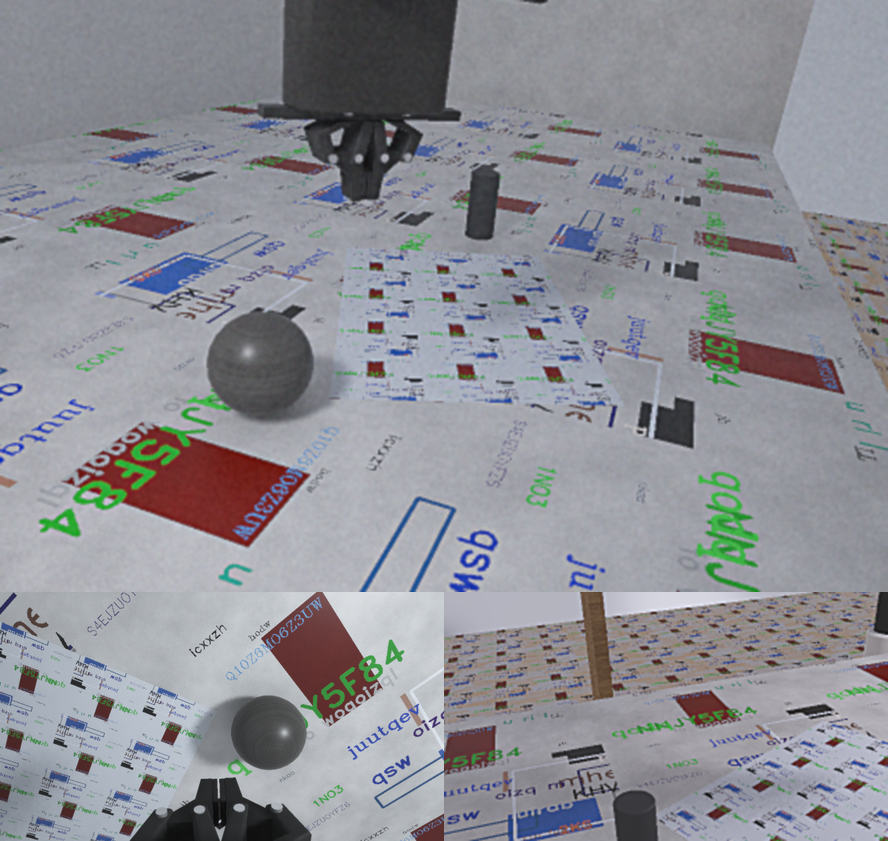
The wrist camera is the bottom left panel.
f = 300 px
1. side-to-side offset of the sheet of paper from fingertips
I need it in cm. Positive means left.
+13.0
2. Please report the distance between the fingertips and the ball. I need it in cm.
9.8
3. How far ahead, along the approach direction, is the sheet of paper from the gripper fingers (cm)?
14.6
